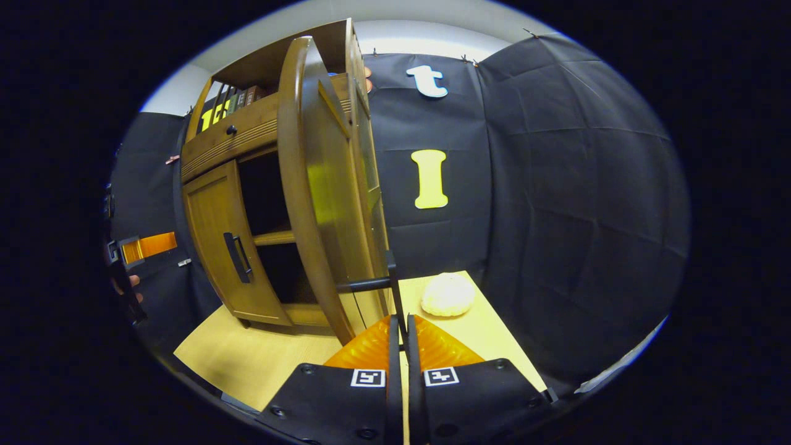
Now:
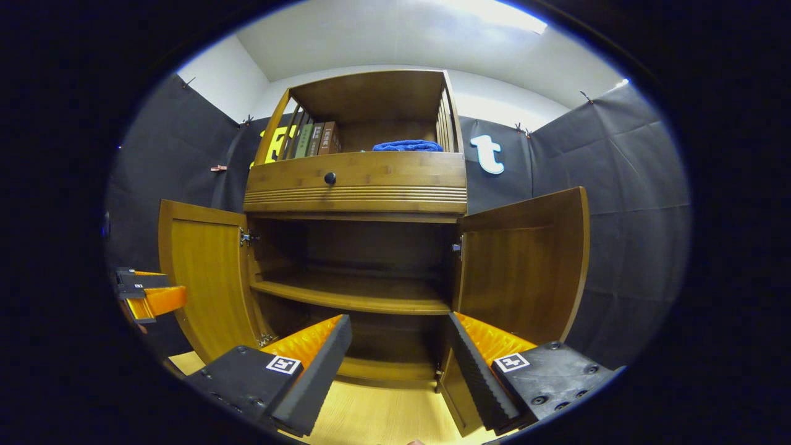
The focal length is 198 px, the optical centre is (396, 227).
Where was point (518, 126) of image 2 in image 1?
[463, 57]
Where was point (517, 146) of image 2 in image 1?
[463, 73]
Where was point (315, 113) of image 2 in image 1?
[242, 84]
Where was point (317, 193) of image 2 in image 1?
[225, 146]
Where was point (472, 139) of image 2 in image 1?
[408, 70]
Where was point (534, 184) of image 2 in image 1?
[485, 104]
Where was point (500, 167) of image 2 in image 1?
[443, 91]
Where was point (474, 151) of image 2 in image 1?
[411, 79]
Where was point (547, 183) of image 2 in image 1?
[500, 104]
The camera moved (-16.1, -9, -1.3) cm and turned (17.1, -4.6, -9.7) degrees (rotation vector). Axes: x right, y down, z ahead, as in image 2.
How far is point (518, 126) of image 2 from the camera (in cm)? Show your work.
Match in image 1: (463, 57)
Lens distortion: too large to triangulate
Estimated depth ≈ 99.5 cm
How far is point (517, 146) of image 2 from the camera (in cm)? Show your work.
Match in image 1: (463, 73)
Lens distortion: too large to triangulate
Estimated depth ≈ 98.3 cm
